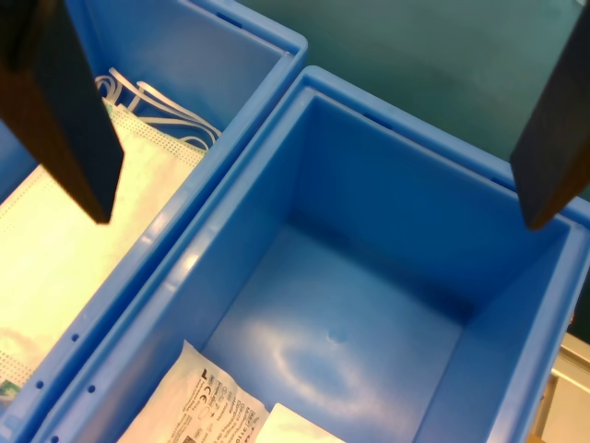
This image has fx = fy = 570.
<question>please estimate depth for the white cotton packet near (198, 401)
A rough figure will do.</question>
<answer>28 cm</answer>
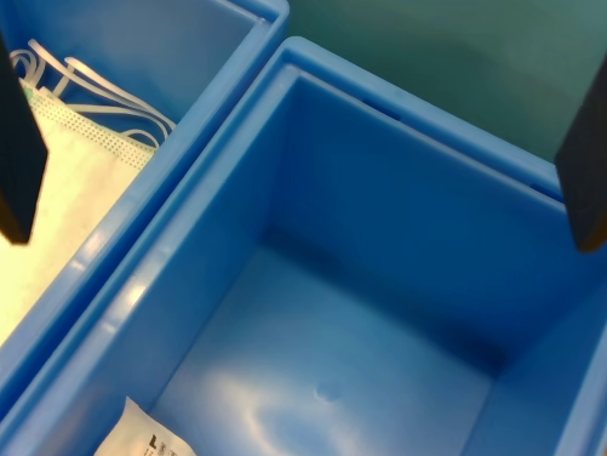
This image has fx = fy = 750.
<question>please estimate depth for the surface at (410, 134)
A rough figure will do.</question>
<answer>25 cm</answer>
